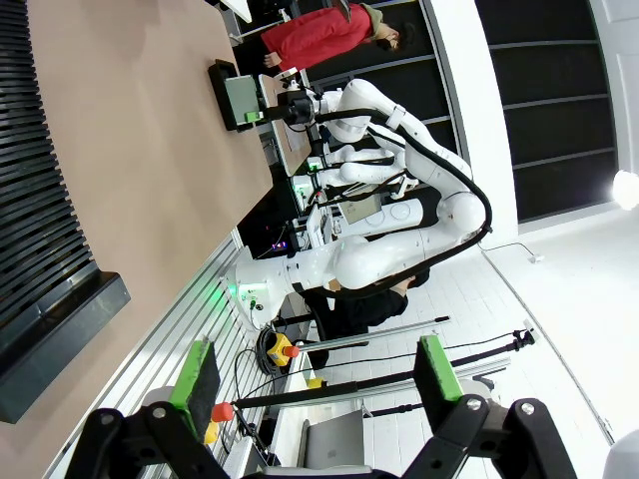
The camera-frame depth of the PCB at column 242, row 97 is 0.83m.
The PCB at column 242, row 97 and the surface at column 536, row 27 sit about 5.08m from each other.
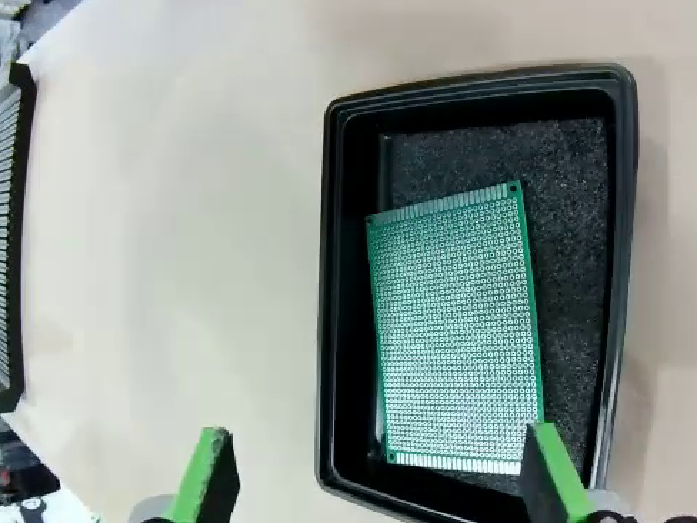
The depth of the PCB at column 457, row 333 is 0.21m.
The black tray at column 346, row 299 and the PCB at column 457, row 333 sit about 0.05m from each other.
